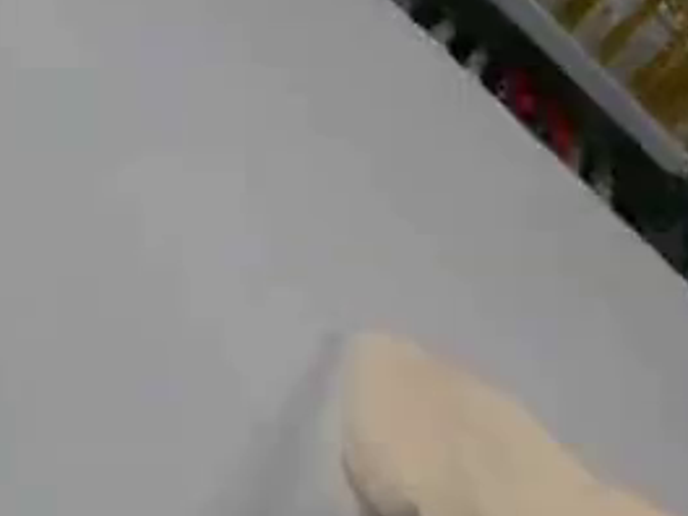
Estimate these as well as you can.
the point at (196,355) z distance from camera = 9.0 in
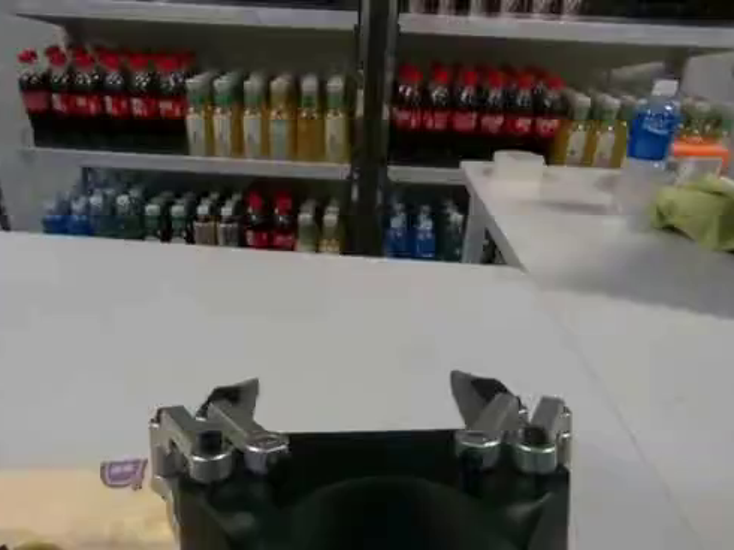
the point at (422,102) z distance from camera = 49.8 in
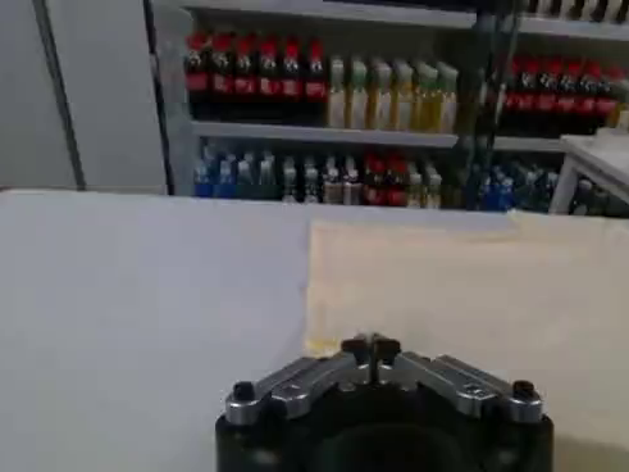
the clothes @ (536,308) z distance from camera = 17.9 in
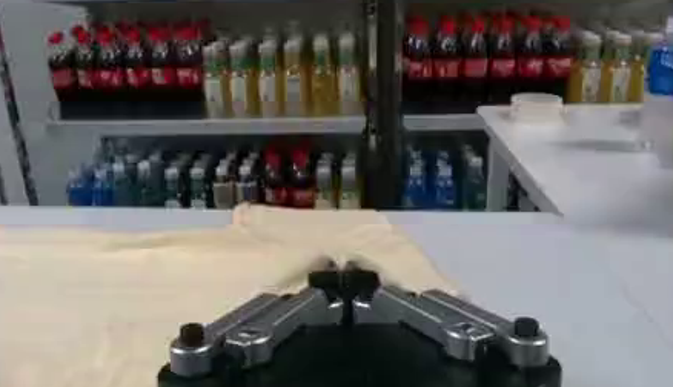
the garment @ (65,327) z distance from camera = 16.5 in
